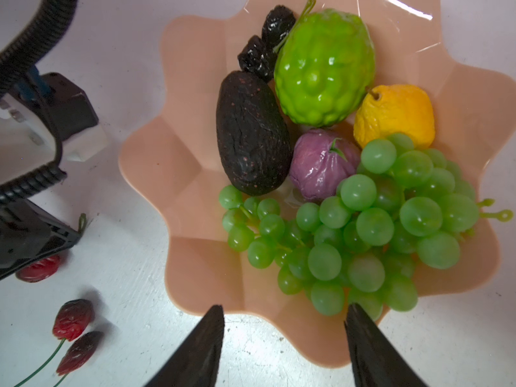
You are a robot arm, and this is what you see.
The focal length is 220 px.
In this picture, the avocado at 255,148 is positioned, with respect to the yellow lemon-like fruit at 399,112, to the left.
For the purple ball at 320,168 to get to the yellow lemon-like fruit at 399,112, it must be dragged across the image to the right.
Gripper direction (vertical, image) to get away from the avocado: down.
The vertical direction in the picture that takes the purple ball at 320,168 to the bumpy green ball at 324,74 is up.
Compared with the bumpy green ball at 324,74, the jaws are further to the left in the image.
